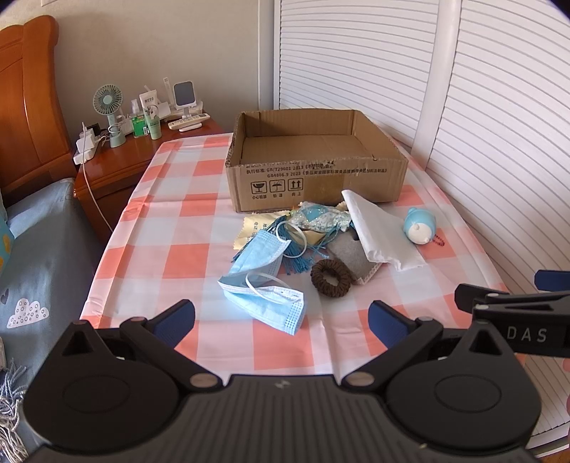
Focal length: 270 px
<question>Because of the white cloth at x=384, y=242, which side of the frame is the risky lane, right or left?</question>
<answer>Right.</answer>
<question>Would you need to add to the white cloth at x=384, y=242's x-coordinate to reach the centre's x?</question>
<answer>No.</answer>
